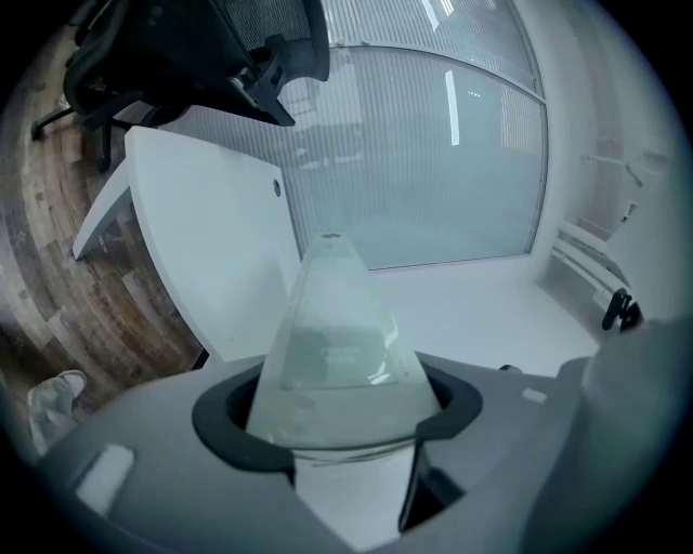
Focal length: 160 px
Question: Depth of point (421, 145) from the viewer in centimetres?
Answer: about 53.7 centimeters

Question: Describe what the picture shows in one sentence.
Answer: A fisheye view past a pale, tapered gripper shows an office-like room with a black chair, a white desk, a ribbed translucent panel and a wood-look floor.

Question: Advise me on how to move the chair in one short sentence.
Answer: Hold it firmly by the backrest and roll it slowly clear of the desk.

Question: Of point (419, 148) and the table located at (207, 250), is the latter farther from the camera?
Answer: nope

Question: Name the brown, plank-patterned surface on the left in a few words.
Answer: A wood-look floor

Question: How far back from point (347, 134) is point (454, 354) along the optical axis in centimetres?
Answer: about 11.9 centimeters

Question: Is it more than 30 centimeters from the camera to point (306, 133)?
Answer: yep

